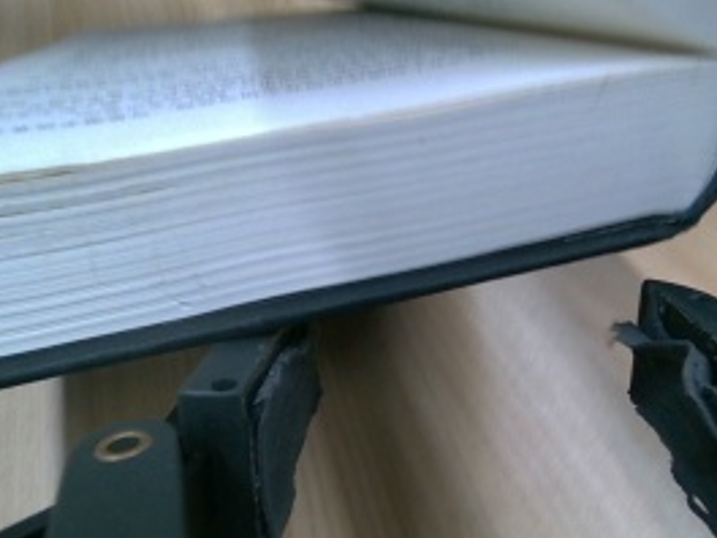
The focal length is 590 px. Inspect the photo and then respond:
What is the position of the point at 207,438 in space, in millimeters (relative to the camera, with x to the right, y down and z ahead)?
(-17, 20, 70)

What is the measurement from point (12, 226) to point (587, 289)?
0.494 feet

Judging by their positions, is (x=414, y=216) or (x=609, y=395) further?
(x=609, y=395)

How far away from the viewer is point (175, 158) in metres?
0.073

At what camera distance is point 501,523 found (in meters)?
0.133

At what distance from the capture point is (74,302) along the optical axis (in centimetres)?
7.8

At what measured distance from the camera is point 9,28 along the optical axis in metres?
0.295

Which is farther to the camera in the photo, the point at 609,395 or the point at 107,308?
the point at 609,395

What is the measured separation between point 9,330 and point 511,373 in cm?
11.9

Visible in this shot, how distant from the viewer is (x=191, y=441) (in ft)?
0.230

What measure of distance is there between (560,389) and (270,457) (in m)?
0.104

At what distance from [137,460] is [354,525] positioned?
3.36 inches

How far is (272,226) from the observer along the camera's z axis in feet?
0.259

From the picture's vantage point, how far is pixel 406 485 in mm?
141

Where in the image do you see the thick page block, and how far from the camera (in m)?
[259,213], 0.078 m

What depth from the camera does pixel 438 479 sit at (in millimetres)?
141

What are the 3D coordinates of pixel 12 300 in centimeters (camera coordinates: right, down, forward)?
(-4.2, 0.4, 7.7)
